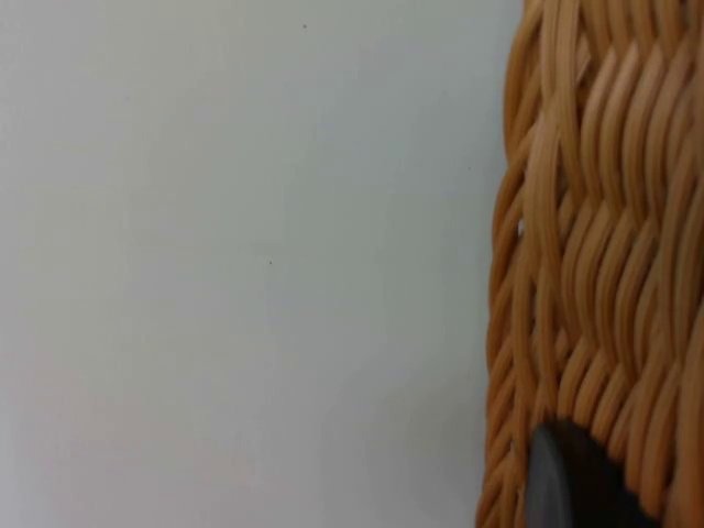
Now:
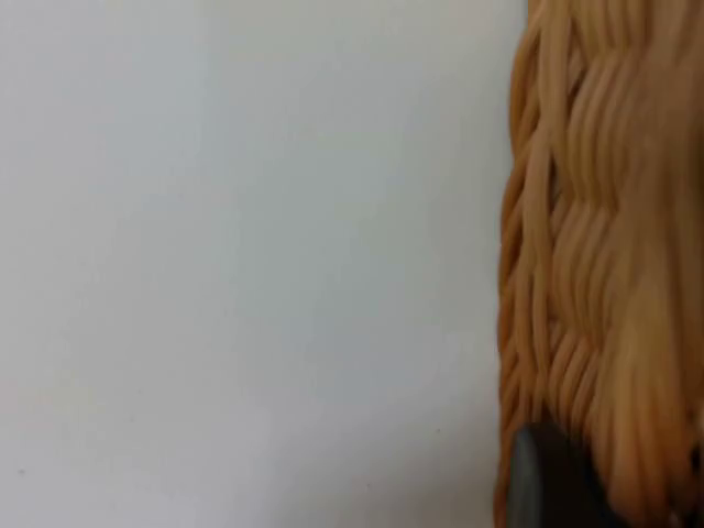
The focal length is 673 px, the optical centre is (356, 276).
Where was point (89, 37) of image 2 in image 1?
out of view
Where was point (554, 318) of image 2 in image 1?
moved
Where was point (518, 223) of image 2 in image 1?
moved
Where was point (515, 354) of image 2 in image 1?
moved
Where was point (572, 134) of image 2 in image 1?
moved
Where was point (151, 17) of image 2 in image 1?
out of view
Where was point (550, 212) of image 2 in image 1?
moved
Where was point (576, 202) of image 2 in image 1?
moved
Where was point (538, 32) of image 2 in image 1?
moved
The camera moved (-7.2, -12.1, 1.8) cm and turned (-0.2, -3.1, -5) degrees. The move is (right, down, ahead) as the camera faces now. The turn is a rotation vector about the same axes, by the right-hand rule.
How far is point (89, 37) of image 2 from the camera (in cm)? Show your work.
In image 1: out of view, so can't triangulate
Depth ≈ 11.2 cm
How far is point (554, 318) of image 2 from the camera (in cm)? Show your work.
In image 1: it moved, so can't triangulate
Depth ≈ 12.0 cm
